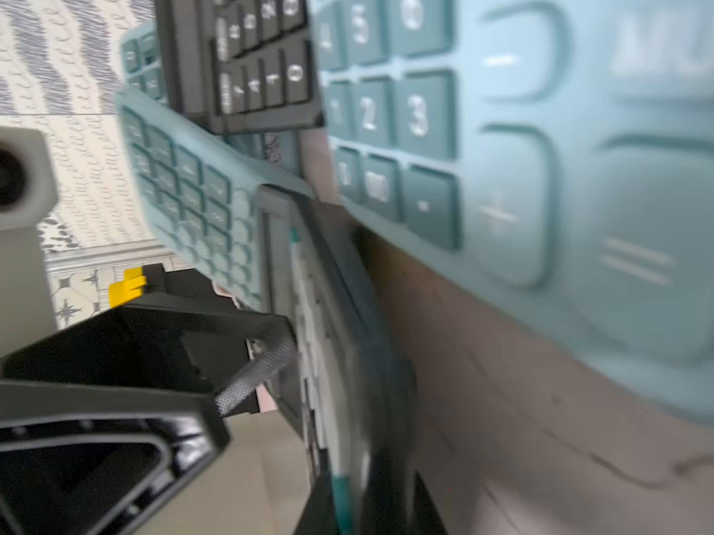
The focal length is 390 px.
the surface at (44, 8) further than 17 cm from cam
(Y/N)
Y
the surface at (276, 9) further than 20 cm from cam
(Y/N)
N
the surface at (263, 299) further than 30 cm from cam
(Y/N)
N
the surface at (454, 312) further than 8 cm from cam
(Y/N)
Y
the surface at (249, 25) further than 30 cm from cam
(Y/N)
N
the surface at (381, 161) further than 24 cm from cam
(Y/N)
N
Find out if the surface at (304, 510) is farther than 6.2 cm from the camera
(Y/N)
Y
